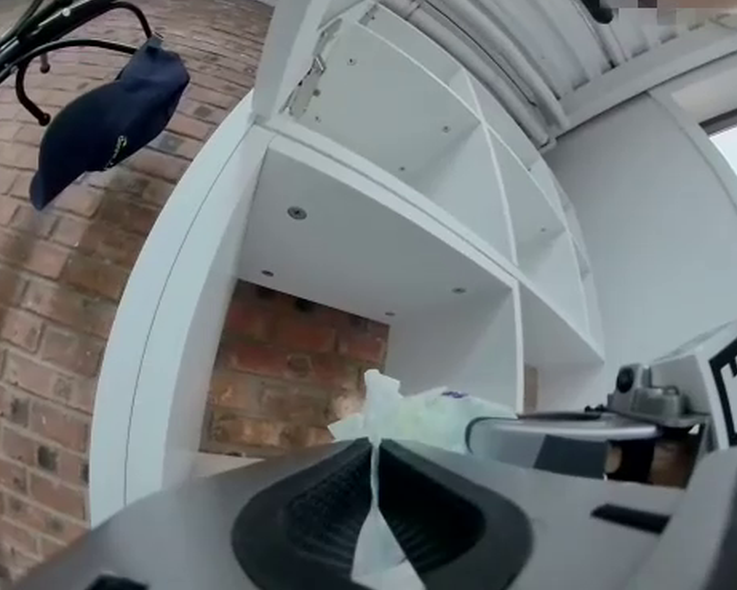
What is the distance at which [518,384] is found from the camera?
203mm

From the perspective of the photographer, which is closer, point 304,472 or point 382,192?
point 304,472

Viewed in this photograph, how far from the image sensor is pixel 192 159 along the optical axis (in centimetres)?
38.9

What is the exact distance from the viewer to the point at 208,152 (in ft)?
0.340

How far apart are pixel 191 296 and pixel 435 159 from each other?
19.97 inches

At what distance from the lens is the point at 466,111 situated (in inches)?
14.18

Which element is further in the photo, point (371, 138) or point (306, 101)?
point (371, 138)

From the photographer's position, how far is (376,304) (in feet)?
1.110

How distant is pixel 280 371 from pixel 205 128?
52.8 centimetres

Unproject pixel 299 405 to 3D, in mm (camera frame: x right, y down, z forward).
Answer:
(-118, 187, 377)

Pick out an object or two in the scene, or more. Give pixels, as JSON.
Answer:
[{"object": "dark blue cap", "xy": [107, 117]}]

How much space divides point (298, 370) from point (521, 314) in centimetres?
38.0

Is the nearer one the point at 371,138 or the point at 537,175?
the point at 371,138

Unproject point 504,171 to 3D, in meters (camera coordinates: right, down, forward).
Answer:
(0.287, -0.269, 0.455)

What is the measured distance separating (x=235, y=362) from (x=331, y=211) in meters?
0.298

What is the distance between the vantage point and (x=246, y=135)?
0.120 meters

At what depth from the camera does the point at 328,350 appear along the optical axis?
16.94 inches

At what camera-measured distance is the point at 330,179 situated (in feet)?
0.486
